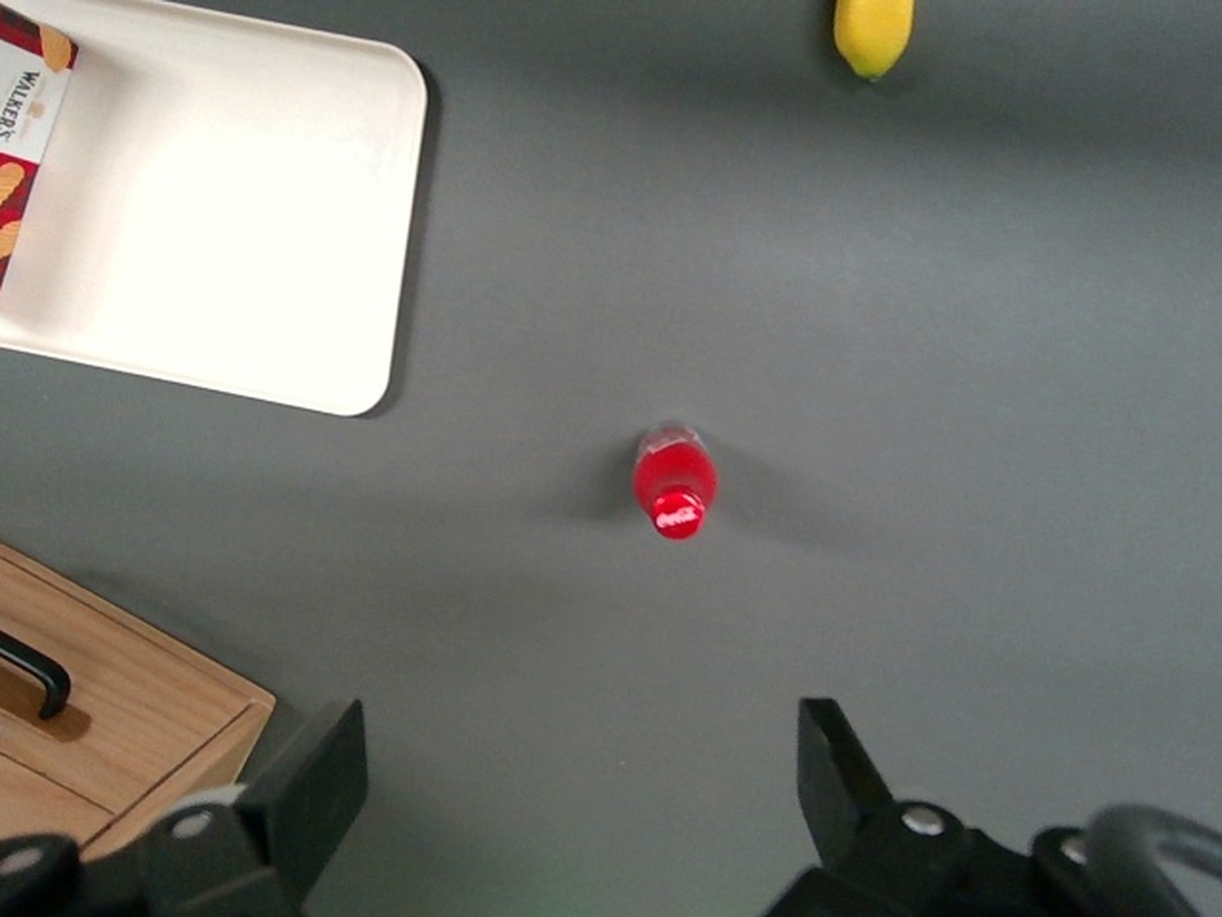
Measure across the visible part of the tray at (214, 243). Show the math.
Real span ~ 27.8 cm
Edge pixels: (39, 178), (406, 229)
Span in the image = sqrt((406 - 39)**2 + (229 - 178)**2) = 371 px
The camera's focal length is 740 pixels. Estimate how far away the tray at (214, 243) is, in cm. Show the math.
Distance = focal length * real span / span in the image = 740 * 27.8 / 371 = 55.5 cm
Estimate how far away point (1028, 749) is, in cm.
58.5
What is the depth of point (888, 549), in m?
0.562
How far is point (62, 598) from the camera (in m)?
0.571
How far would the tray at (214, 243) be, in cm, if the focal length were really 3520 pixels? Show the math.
Distance = focal length * real span / span in the image = 3520 * 27.8 / 371 = 263.8 cm
